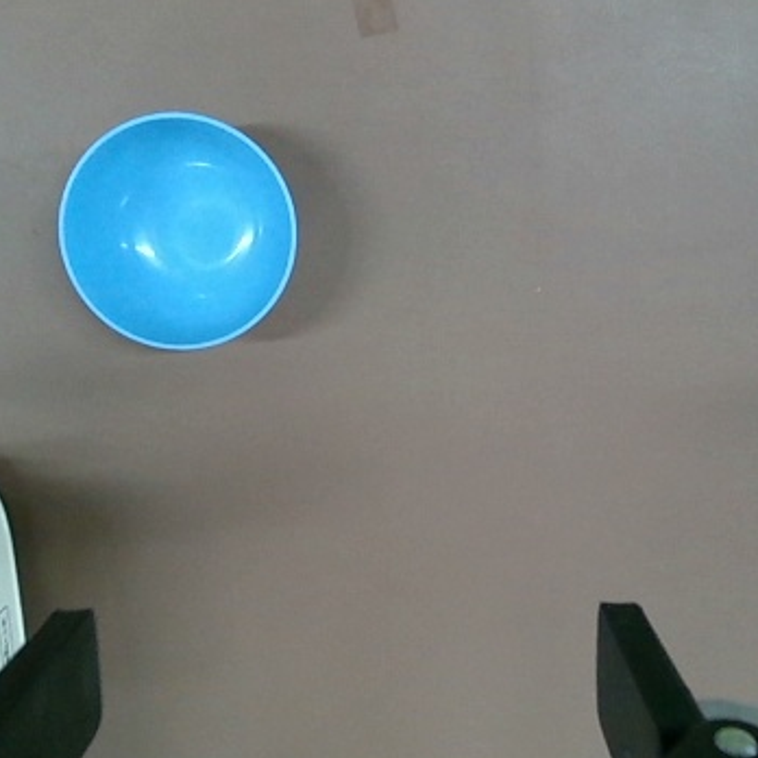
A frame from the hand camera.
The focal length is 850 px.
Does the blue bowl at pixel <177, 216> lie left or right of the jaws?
Left, as far as I can tell.
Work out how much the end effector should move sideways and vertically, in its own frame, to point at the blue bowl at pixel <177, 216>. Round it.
It's 13 cm left and 8 cm up.
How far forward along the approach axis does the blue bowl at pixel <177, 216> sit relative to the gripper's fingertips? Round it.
Roughly 37 cm.
